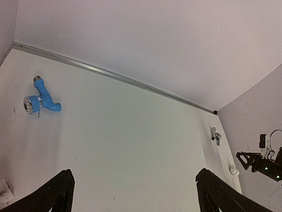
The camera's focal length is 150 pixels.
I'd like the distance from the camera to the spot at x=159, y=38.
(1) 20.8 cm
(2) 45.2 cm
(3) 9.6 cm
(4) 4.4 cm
2
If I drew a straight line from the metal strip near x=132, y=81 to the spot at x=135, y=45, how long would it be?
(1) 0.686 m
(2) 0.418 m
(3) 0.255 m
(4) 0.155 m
4
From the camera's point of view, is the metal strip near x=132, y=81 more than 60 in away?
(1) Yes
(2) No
2
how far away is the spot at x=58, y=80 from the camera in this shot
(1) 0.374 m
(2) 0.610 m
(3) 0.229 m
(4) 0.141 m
1
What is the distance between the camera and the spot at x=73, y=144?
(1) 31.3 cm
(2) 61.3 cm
1
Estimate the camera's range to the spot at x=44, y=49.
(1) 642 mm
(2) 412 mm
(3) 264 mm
2
